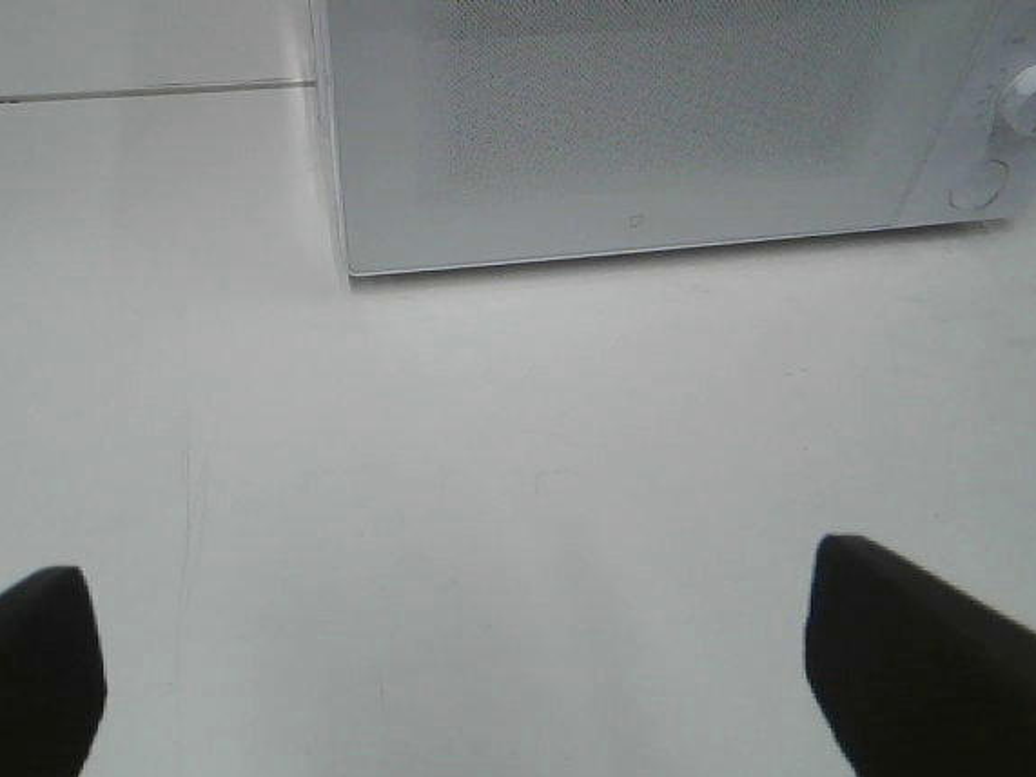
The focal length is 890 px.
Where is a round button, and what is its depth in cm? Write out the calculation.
Position in the image: (1020, 108)
Edge pixels: (1021, 71), (1021, 135)
Size in pixels = 135 − 71 = 64 px
True size ≈ 3.8 cm
Depth = focal length × true size / size in pixels = 890 × 3.8 / 64 = 52.8 cm
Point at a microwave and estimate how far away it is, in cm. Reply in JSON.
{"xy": [501, 131], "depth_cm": 48.4}
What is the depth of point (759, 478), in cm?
46.8
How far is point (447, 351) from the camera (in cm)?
52.0
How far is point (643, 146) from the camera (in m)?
0.511
